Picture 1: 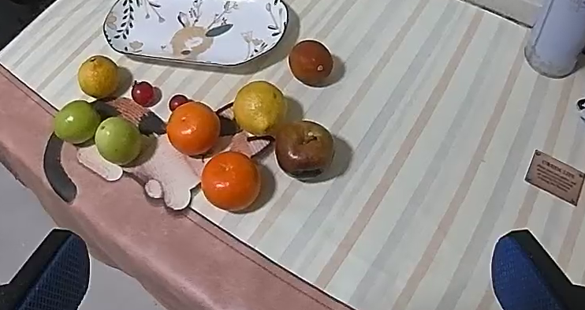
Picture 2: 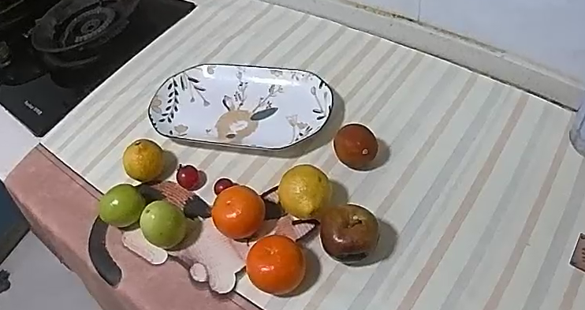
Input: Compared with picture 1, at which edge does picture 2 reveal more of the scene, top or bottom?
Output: Top
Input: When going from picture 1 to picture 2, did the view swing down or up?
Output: Up
